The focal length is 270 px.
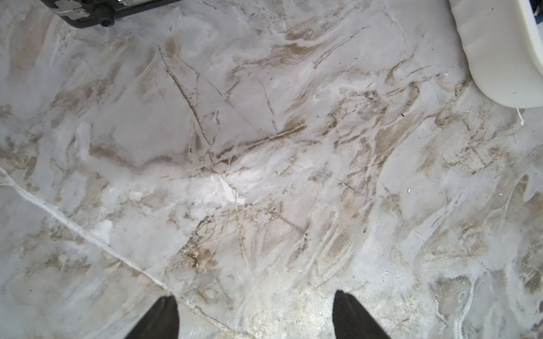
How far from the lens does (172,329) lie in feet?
0.297

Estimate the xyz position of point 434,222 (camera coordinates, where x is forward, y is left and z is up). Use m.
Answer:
(0.224, -0.130, -0.039)

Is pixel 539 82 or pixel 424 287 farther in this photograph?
pixel 424 287

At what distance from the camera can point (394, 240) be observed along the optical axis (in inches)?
8.78

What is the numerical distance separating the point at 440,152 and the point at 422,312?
12.0 cm

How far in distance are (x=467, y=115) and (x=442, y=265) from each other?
0.381ft

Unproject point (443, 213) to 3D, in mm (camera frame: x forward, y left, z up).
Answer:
(225, -138, -33)

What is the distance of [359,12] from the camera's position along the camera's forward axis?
0.220 m

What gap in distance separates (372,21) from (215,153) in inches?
6.56

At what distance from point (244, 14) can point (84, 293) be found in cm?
25.1

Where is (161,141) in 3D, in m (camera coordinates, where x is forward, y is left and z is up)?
(0.212, 0.091, 0.021)

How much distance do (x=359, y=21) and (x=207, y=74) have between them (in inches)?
5.27

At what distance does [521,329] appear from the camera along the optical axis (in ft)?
0.750

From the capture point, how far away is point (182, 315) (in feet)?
0.706

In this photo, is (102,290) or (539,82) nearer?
(539,82)

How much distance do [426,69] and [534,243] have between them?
0.157 meters

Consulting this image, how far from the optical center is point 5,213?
0.677 ft

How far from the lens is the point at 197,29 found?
21.3cm

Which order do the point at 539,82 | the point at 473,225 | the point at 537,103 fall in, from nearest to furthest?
the point at 539,82 < the point at 537,103 < the point at 473,225

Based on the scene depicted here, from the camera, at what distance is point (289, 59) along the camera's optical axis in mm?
217

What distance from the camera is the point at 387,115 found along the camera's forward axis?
0.222 m

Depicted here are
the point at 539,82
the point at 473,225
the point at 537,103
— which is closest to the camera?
the point at 539,82
